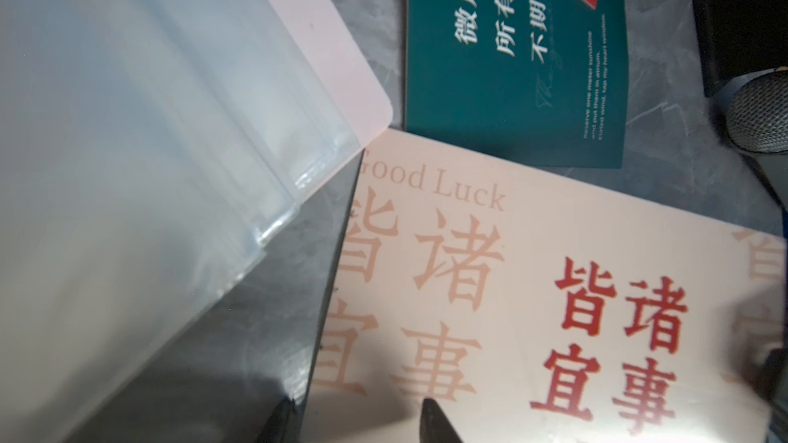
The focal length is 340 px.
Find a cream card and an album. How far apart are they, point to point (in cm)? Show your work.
Cream card: at (541, 270), depth ≈ 10.9 cm
Album: at (342, 60), depth ≈ 10.2 cm
Gap in the image plane ≈ 8.8 cm
Depth gap = 10.9 - 10.2 = 0.7 cm
Total distance = √(gap in the image plane² + depth gap²) = √(8.8² + 0.7²) = 8.8 cm
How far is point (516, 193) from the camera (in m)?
0.111
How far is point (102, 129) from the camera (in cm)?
7.5
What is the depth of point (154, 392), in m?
0.082
